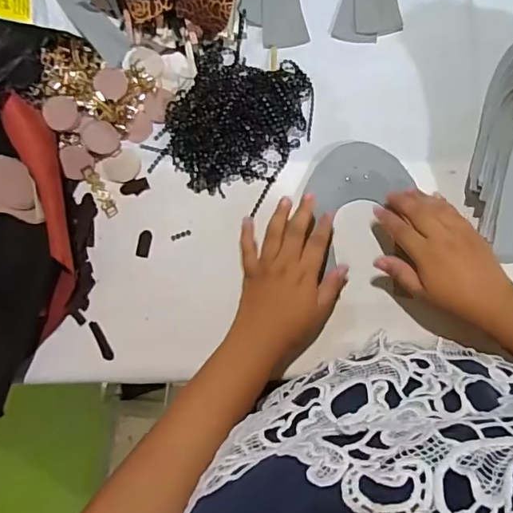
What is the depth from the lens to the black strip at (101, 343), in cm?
46.1
